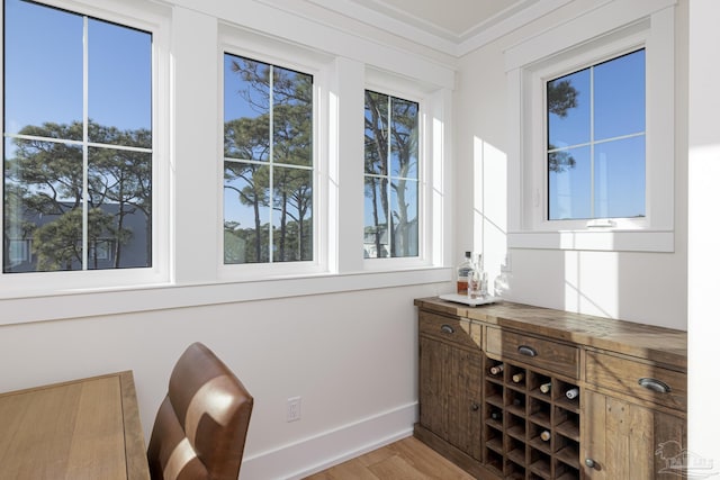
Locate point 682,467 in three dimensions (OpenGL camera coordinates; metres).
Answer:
(1.11, -0.78, -1.30)

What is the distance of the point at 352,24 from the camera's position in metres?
2.18

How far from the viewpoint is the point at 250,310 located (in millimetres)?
1875

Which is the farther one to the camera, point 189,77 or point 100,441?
point 189,77

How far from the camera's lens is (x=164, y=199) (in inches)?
67.9

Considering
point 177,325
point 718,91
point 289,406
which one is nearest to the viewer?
point 718,91

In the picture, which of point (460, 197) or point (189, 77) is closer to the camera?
point (189, 77)

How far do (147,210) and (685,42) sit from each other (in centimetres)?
249

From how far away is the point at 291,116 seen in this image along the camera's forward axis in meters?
2.14

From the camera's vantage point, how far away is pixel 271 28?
1.90m

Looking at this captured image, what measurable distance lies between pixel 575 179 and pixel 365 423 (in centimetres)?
187

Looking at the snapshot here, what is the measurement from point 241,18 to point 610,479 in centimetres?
256

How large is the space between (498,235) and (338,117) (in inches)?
48.6

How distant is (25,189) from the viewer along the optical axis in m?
1.50

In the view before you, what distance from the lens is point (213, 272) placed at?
178cm

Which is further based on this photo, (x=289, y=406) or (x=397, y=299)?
(x=397, y=299)

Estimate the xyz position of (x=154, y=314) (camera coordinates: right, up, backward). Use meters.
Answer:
(-0.89, -0.32, -1.64)

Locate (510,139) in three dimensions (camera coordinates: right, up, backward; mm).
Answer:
(915, 610, -2301)

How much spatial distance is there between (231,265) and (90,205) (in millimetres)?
651

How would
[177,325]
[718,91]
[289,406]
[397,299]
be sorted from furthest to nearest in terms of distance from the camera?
[397,299]
[289,406]
[177,325]
[718,91]

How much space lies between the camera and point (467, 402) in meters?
2.08

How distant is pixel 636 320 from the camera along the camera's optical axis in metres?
1.78

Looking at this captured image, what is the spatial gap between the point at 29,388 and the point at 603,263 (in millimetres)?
2512
